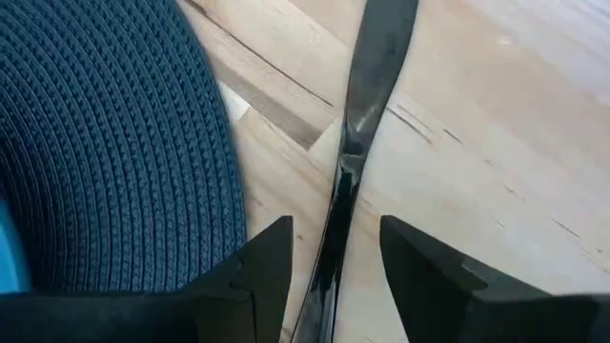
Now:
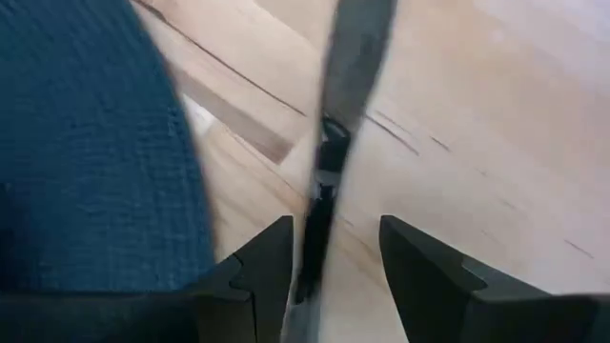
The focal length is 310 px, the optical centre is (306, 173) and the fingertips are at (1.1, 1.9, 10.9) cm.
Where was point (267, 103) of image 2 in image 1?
[299, 94]
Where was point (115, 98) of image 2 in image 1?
[157, 84]
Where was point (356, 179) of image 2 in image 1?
[378, 166]
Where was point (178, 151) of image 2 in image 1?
[215, 135]
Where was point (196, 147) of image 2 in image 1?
[232, 131]
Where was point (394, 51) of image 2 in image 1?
[415, 52]
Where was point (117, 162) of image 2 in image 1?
[158, 142]
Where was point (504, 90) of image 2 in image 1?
[511, 90]
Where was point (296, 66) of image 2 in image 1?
[327, 61]
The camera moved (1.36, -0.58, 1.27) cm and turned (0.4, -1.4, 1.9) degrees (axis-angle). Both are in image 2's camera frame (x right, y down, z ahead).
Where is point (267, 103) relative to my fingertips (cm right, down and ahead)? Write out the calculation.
In image 1: (299, 94)
Lens distortion: small
Corrected for the turn = (299, 94) rotated by (-0.4, 1.4, -1.9) degrees = (304, 96)
Shift in x = 304 - 267 = 37 px
Pixels from centre = 304 - 306 = -2 px
Depth = (focal length × move right - pixels from centre × move ahead) / shift = (310 × 1.36 - (-2) × 1.27) / 37 = (421.6 - (-2.54)) / 37 = 424.14 / 37 = 11.5 cm
Right of the camera = (x - centre x) × depth / focal length = (267 - 306) × 11.5 / 310 = -1.4 cm
Down from the camera = (y - centre y) × depth / focal length = (103 - 173) × 11.5 / 310 = -2.6 cm
From the fingertips = (right, down, depth) - fingertips = (-1.4, -2.6, 11.5) - (1.1, 1.9, 10.9) = (-2.5, -4.5, 0.6) cm
Is that point where the fingertips would close? no
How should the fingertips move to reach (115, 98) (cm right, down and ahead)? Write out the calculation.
In image 1: (157, 84)
Lens distortion: small
Corrected for the turn = (157, 84) rotated by (-0.4, 1.4, -1.9) degrees = (164, 92)
Shift in x = 164 - 115 = 49 px
Pixels from centre = 164 - 306 = -142 px
Depth = (focal length × move right - pixels from centre × move ahead) / shift = (310 × 1.36 - (-142) × 1.27) / 49 = (421.6 - (-180.34)) / 49 = 601.94 / 49 = 12.3 cm
Right of the camera = (x - centre x) × depth / focal length = (115 - 306) × 12.3 / 310 = -7.6 cm
Down from the camera = (y - centre y) × depth / focal length = (98 - 173) × 12.3 / 310 = -3.0 cm
From the fingertips = (right, down, depth) - fingertips = (-7.6, -3.0, 12.3) - (1.1, 1.9, 10.9) = (-8.7, -4.9, 1.4) cm
Is that point where the fingertips would close? no
